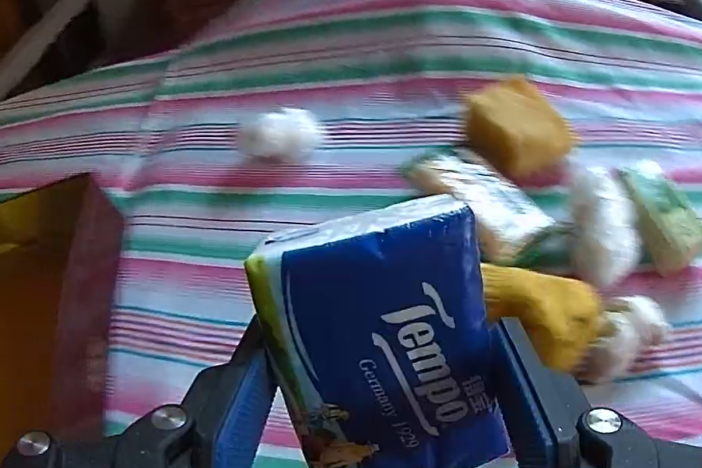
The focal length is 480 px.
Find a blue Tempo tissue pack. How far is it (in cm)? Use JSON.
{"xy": [380, 279], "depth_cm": 9.9}
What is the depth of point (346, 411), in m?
0.101
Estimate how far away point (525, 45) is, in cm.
39.6
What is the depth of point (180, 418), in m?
0.073
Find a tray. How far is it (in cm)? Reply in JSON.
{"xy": [22, 217], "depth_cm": 31.7}
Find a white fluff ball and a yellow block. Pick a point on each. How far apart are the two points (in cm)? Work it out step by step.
White fluff ball: pixel (279, 131), depth: about 33.8 cm
Yellow block: pixel (517, 128), depth: about 32.0 cm
Offset across the image: about 16.7 cm
Depth offset = 33.8 - 32.0 = 1.8 cm
Distance = sqrt(offset across the image^2 + depth offset^2) = sqrt(16.7^2 + 1.8^2) = 16.8 cm
